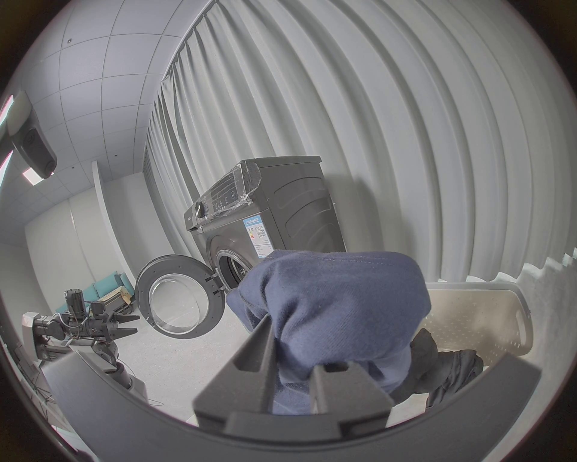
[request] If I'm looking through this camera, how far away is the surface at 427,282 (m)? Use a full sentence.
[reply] Along the camera's viewing axis, the surface at 427,282 is 0.671 m out.
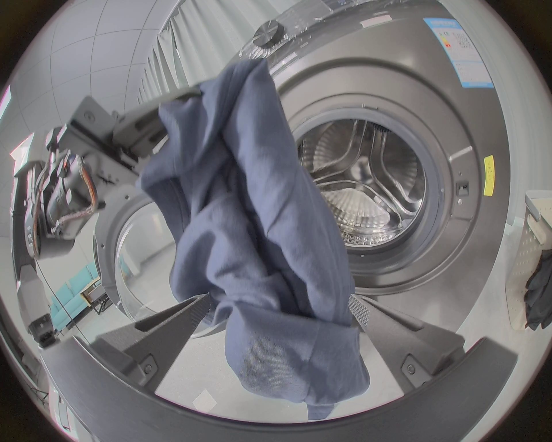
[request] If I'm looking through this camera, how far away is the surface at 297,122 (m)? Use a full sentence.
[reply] Along the camera's viewing axis, the surface at 297,122 is 0.229 m out.
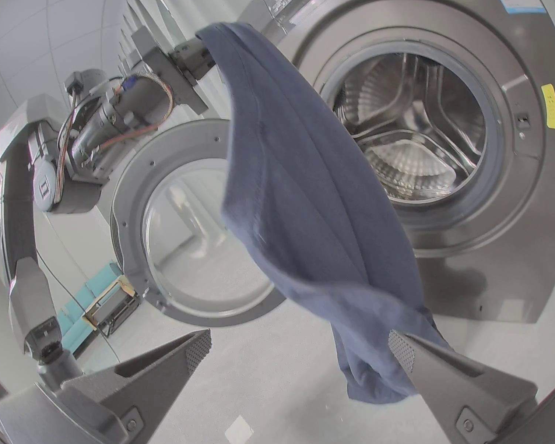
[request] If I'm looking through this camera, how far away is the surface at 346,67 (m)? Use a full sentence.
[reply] Along the camera's viewing axis, the surface at 346,67 is 0.239 m out.
